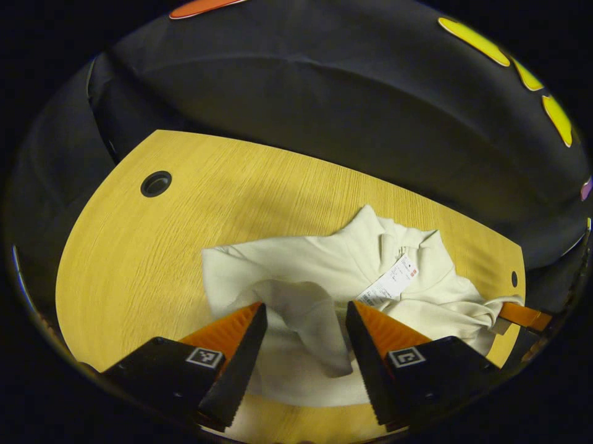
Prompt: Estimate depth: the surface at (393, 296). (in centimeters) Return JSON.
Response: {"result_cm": 17.7}

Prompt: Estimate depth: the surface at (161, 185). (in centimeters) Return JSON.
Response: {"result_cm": 23.3}

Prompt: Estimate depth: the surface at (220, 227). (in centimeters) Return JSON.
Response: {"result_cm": 21.3}

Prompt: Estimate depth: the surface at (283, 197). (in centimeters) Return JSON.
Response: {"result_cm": 23.9}

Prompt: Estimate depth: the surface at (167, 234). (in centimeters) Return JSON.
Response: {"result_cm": 20.2}

